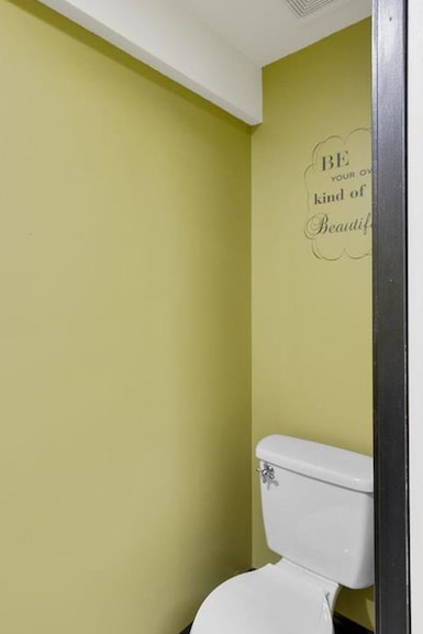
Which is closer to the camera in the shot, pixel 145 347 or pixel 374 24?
pixel 374 24

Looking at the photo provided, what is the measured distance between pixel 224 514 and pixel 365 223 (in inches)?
48.7

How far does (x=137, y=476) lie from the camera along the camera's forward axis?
4.38 ft

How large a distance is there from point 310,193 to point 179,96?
23.2 inches

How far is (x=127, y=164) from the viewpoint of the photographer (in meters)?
1.28

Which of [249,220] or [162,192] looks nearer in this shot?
[162,192]

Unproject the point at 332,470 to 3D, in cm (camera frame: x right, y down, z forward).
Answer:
(38, 48, 131)

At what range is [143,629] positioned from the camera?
4.49 ft

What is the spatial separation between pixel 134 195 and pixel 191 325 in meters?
0.50

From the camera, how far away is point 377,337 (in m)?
0.49

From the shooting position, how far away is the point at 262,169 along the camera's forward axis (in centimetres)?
173

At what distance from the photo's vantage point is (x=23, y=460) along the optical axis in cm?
106

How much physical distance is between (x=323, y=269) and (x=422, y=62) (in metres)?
1.12

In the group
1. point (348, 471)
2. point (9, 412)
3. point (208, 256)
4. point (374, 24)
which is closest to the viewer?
point (374, 24)

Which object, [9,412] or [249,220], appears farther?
[249,220]

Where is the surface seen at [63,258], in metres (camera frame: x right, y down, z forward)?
(-0.40, -0.16, 1.12)

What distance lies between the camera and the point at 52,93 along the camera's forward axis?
109 centimetres

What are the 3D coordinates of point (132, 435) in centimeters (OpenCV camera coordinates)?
(-25, 37, 132)

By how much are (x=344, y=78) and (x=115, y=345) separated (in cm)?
123

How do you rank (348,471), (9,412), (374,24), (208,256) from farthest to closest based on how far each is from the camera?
(208,256)
(348,471)
(9,412)
(374,24)

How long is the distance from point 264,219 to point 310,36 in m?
0.67

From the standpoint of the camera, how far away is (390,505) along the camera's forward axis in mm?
487

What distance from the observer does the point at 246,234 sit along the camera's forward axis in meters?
1.74
